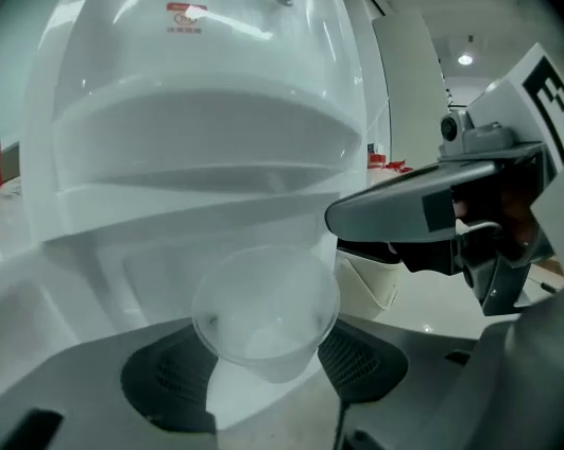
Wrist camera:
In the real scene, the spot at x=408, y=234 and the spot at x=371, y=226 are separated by 2 cm, point to point.
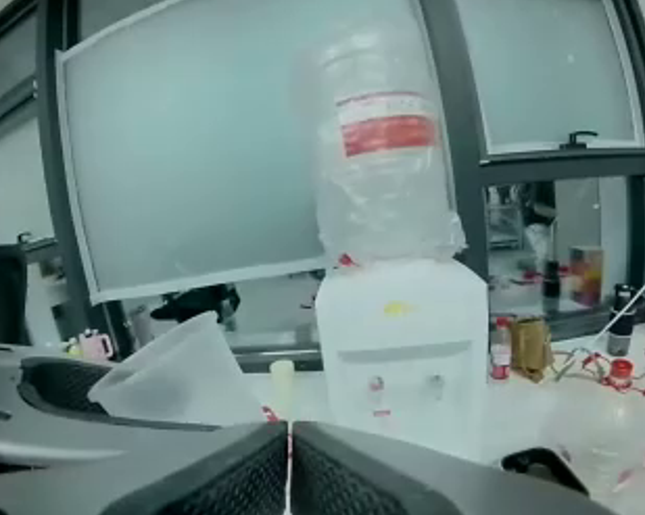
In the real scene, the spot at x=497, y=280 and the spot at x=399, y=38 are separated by 127 cm, point to point.
